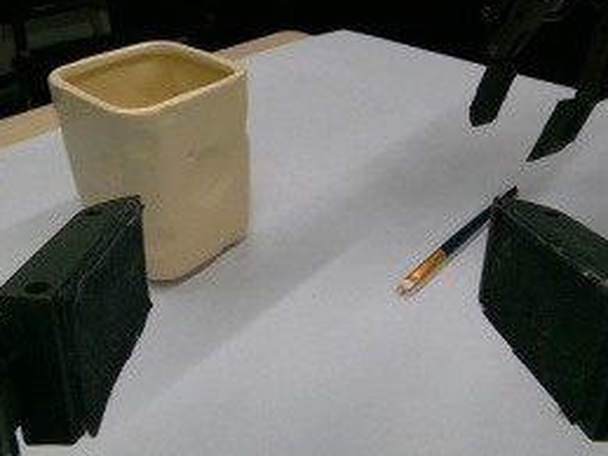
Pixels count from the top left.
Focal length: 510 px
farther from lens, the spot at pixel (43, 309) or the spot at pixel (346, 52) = the spot at pixel (346, 52)
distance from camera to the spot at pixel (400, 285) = 29 cm
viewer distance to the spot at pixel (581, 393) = 8 cm
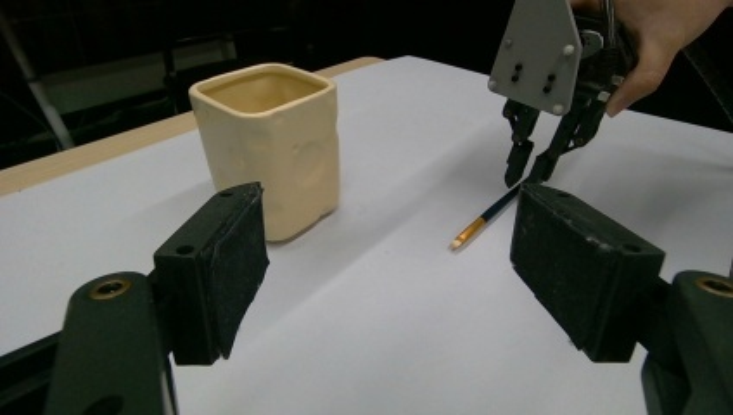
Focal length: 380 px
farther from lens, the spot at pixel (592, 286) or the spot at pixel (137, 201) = the spot at pixel (137, 201)
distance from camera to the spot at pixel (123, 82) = 151 cm
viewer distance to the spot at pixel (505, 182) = 33 cm
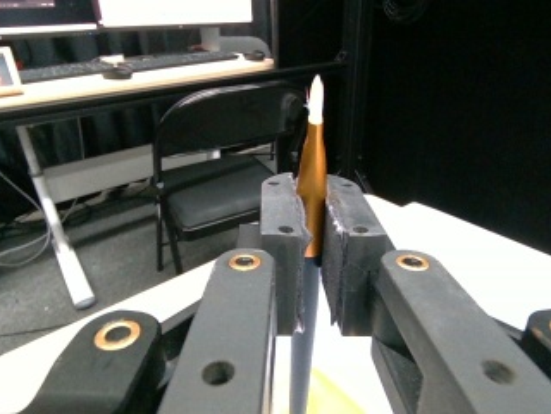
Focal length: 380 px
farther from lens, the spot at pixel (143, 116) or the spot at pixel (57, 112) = the spot at pixel (143, 116)
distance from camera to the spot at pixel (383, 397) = 32 cm
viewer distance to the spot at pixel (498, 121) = 102 cm
